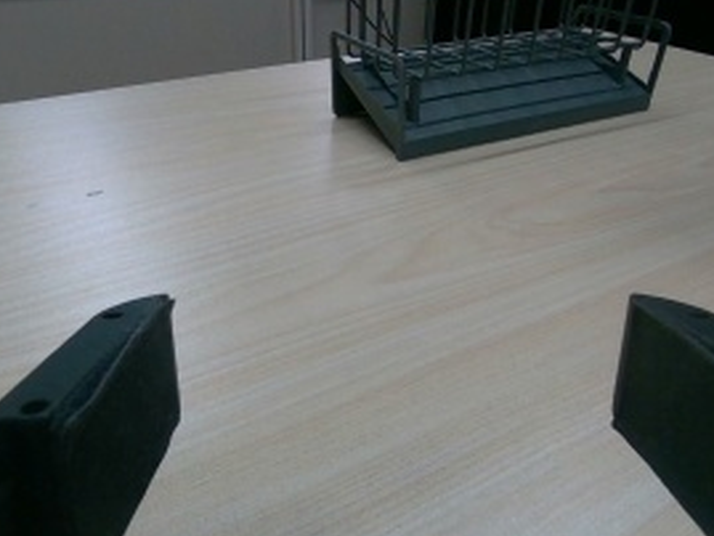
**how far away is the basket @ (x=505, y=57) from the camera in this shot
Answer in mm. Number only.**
467

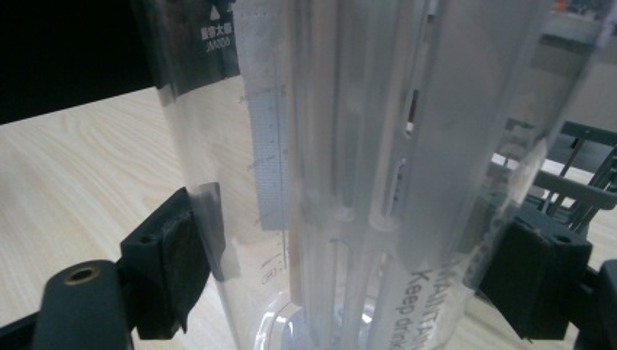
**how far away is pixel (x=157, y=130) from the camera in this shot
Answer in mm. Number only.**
414

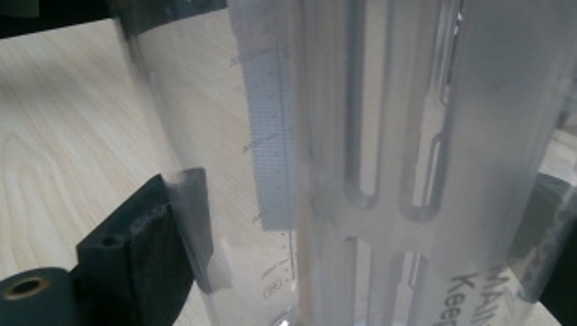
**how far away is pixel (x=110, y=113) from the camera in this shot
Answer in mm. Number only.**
292

